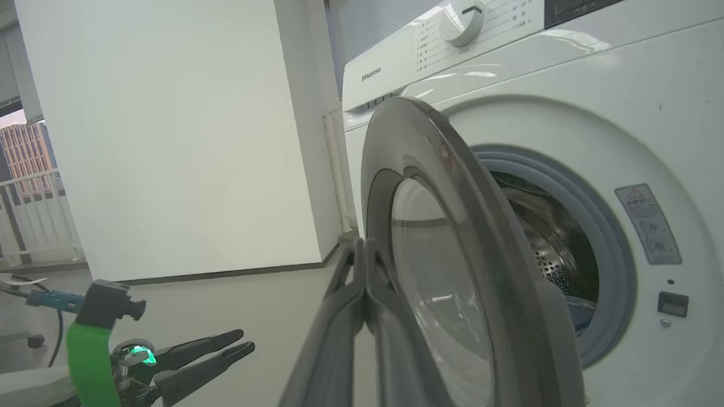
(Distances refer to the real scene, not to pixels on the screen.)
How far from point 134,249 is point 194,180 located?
636mm

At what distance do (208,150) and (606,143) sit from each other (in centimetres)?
159.2

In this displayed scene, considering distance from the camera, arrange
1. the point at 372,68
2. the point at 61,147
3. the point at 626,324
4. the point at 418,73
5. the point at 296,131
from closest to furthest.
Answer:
the point at 626,324 → the point at 418,73 → the point at 372,68 → the point at 296,131 → the point at 61,147

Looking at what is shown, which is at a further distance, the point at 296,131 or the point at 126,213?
the point at 126,213

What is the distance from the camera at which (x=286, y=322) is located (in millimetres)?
1065

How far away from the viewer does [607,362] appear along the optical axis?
30.4 centimetres

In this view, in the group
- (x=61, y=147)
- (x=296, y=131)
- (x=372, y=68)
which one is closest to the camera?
(x=372, y=68)

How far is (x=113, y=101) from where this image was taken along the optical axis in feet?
4.868

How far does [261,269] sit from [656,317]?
156.2 cm

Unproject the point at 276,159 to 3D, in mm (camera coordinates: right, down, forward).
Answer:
(-424, -220, 1435)

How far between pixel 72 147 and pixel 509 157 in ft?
7.450

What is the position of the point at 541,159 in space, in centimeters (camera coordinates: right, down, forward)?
(18.5, -4.5, 30.2)

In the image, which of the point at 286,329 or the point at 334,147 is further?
the point at 334,147

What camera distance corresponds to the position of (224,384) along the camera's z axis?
801 mm

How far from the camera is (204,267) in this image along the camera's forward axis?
5.307ft

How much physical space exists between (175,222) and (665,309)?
74.04 inches

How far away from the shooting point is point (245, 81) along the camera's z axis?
1359 mm

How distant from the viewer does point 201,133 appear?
4.771ft

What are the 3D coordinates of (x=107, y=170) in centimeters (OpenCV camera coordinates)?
(-146.0, -18.9, 159.9)

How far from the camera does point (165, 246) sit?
1640 millimetres

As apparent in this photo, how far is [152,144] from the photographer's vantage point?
1.510m

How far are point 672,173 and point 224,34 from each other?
159.4 centimetres
